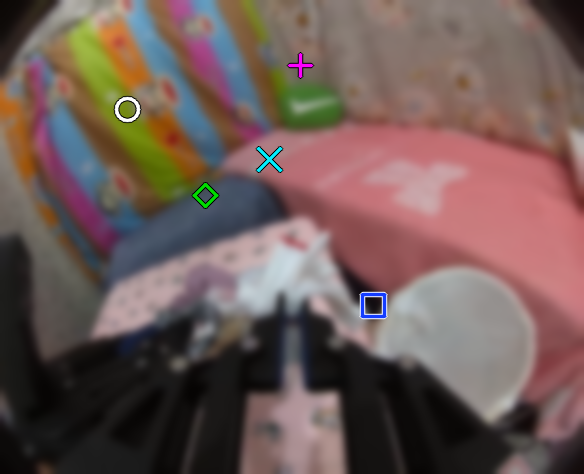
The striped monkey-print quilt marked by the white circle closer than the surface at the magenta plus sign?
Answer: Yes
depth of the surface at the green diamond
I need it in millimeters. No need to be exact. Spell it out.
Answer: Nine hundred forty millimetres
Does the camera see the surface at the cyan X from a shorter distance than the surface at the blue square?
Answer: No
